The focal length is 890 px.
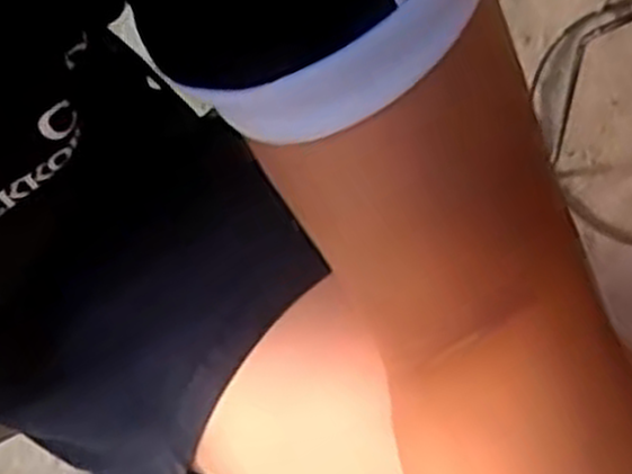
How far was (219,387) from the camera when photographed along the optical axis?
0.396 meters

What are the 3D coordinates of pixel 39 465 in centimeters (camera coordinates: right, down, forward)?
(-24.4, 21.0, 86.1)

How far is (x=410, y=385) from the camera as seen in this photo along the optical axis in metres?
0.277

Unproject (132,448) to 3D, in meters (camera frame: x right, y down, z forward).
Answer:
(-0.086, 0.104, 0.451)

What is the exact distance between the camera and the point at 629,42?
0.911 meters

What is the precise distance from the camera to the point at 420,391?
0.903ft

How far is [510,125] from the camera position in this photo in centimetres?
24.9

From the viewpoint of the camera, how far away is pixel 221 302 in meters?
0.385

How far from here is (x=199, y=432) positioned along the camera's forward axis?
16.28 inches

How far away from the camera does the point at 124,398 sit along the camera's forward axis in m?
0.415

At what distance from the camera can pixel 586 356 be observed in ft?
0.828

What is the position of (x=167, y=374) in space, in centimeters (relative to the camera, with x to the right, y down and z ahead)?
(-6.1, 6.0, 39.8)
